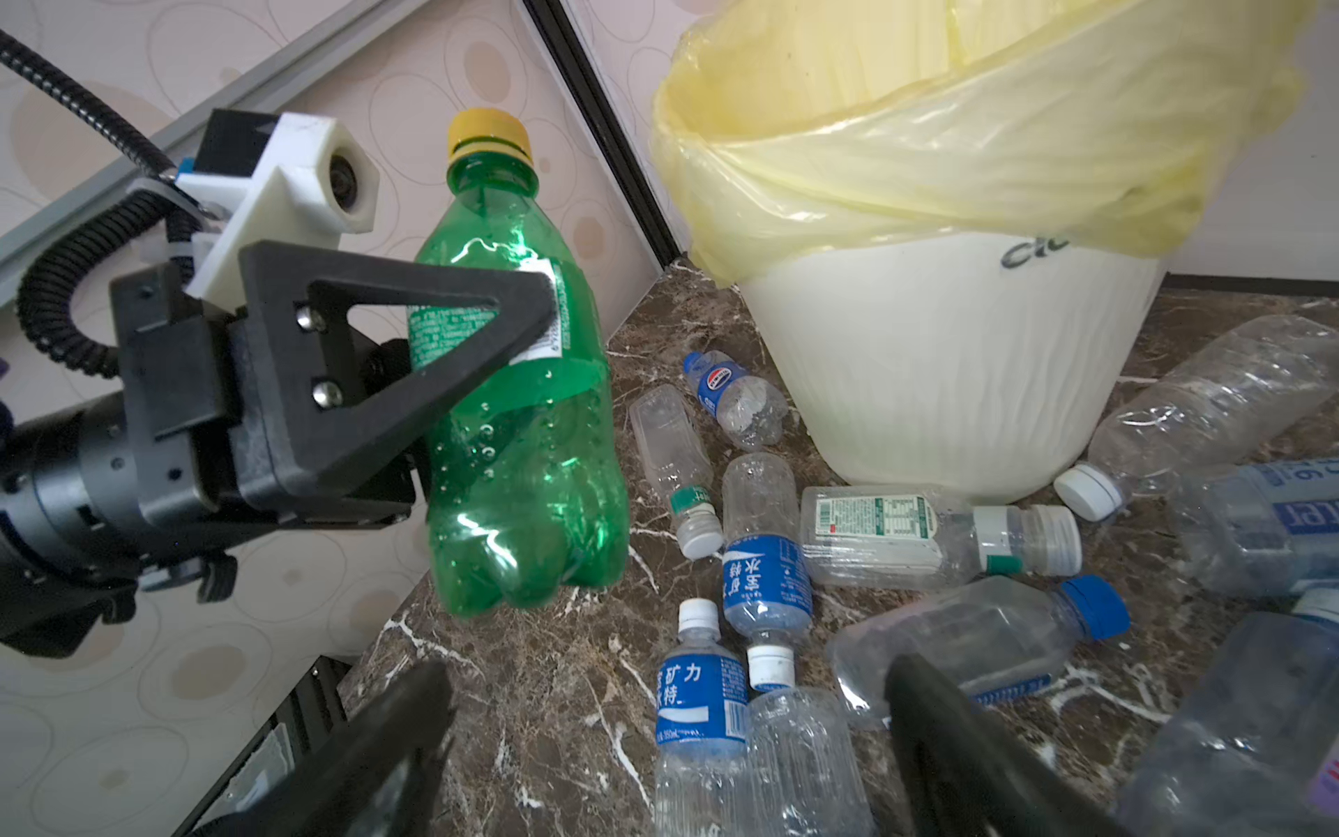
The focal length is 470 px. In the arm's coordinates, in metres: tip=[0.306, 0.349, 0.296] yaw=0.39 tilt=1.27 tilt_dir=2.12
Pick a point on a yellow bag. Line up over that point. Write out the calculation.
Yellow bag: pixel (905, 131)
Going straight down, the gripper lands at: (861, 812)
Error right in the picture ≈ 0.094 m
Error up in the picture ≈ 0.140 m
Picture right, in the arm's axes = (cos(yaw), sin(yaw)) = (cos(0.39), sin(0.39)) = (0.925, 0.380)
Picture up, in the arm's axes = (-sin(yaw), cos(yaw)) = (-0.380, 0.925)
Move = error right × picture right + error up × picture up = 0.094 × (0.925, 0.380) + 0.140 × (-0.380, 0.925) = (0.034, 0.165) m
Target = tip + move = (0.306, 0.349) + (0.034, 0.165) = (0.340, 0.514) m
Distance to move = √(0.034² + 0.165²) = 0.168 m
Lined up before the move (within 0.02 m)? 0.168 ≥ 0.02, so no
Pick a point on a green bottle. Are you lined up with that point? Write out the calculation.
Green bottle: pixel (522, 405)
Going straight down, the gripper lands at: (861, 812)
Error right in the picture ≈ -0.038 m
Error up in the picture ≈ 0.072 m
Picture right, in the arm's axes = (cos(yaw), sin(yaw)) = (cos(0.39), sin(0.39)) = (0.925, 0.380)
Picture up, in the arm's axes = (-sin(yaw), cos(yaw)) = (-0.380, 0.925)
Move = error right × picture right + error up × picture up = -0.038 × (0.925, 0.380) + 0.072 × (-0.380, 0.925) = (-0.063, 0.052) m
Target = tip + move = (0.306, 0.349) + (-0.063, 0.052) = (0.243, 0.401) m
Distance to move = √((-0.063)² + 0.052²) = 0.082 m
Lined up (within 0.02 m)? 0.082 ≥ 0.02, so no
